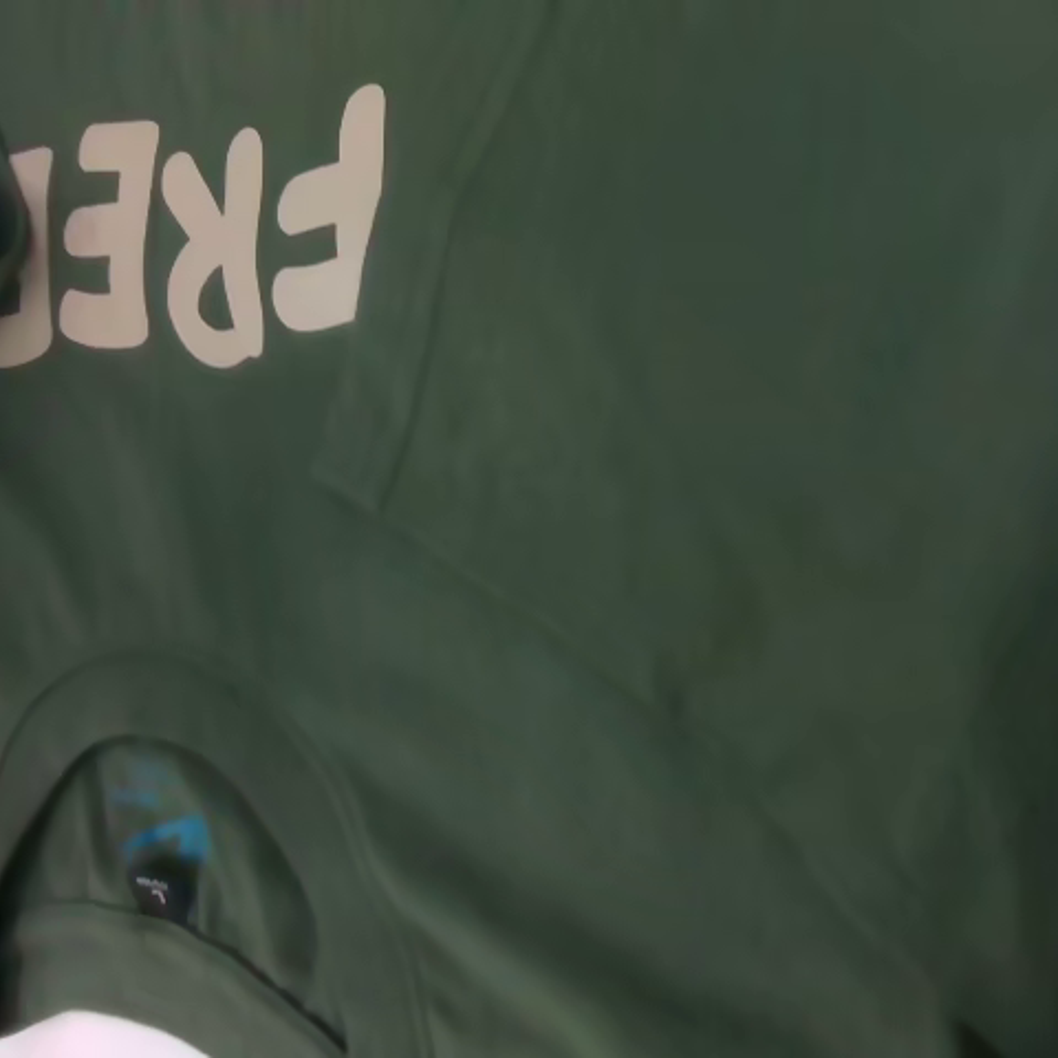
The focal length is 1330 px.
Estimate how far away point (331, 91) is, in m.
0.286
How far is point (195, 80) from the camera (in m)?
0.312
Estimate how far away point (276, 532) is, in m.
0.297
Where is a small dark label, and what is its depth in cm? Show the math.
Location: (164, 880)
Opposite edges: (162, 856), (162, 918)
Apparent span = 918 - 856 = 62 px
True span ~ 1.5 cm
Depth = focal length * true span / apparent span = 1330 * 1.5 / 62 = 32.2 cm
